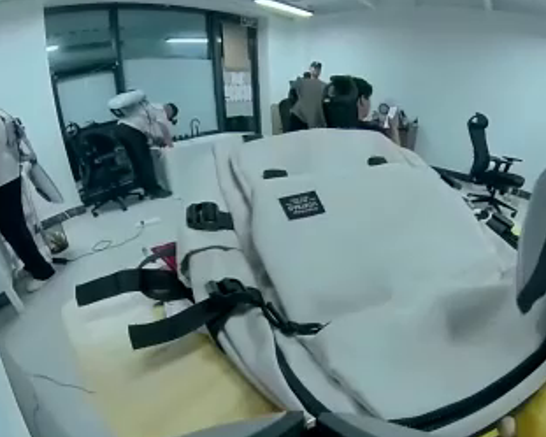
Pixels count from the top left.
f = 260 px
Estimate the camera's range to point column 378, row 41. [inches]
157.3 inches
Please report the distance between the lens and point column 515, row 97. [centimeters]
280.8 centimeters
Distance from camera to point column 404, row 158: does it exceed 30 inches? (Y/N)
N
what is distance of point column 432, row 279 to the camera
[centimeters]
21.9 centimeters
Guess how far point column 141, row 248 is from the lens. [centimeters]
213.7 centimeters
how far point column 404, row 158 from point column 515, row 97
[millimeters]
4284 millimeters
